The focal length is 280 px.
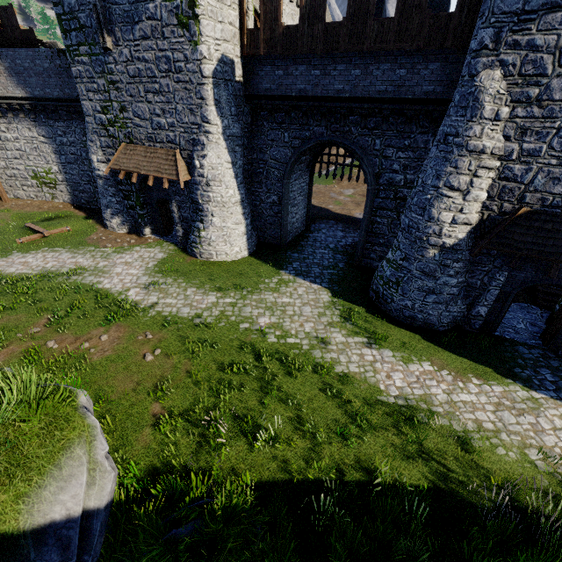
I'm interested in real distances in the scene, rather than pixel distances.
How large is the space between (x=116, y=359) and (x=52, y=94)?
19.7m

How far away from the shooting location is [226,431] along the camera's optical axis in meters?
8.08

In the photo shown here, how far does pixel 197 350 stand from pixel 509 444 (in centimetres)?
1025

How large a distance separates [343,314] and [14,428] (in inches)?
432

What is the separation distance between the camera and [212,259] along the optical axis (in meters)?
16.7

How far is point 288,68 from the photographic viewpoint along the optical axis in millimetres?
13383

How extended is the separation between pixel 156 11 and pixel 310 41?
6789 mm

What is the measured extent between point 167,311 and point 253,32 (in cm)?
1354

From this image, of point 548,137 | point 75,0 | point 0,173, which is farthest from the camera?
point 0,173

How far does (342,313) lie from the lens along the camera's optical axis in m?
12.9

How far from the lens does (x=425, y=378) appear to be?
9.94 meters

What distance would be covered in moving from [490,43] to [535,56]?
4.12 ft

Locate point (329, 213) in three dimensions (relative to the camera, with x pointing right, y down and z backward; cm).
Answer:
(434, -598, -2502)

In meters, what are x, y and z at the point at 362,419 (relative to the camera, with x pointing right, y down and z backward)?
(2.41, 4.10, -8.34)

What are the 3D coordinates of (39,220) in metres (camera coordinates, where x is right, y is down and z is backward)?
(-18.09, -4.50, -21.02)

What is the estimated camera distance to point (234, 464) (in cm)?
735

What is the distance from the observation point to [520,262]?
410 inches

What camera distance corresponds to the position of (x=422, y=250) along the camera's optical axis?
1115 centimetres

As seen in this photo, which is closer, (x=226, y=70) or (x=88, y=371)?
(x=88, y=371)

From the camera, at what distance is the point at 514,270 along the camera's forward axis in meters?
10.6

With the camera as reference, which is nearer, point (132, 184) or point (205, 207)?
point (205, 207)

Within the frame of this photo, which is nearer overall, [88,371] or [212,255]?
[88,371]

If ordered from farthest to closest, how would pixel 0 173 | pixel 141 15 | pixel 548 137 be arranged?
pixel 0 173, pixel 141 15, pixel 548 137
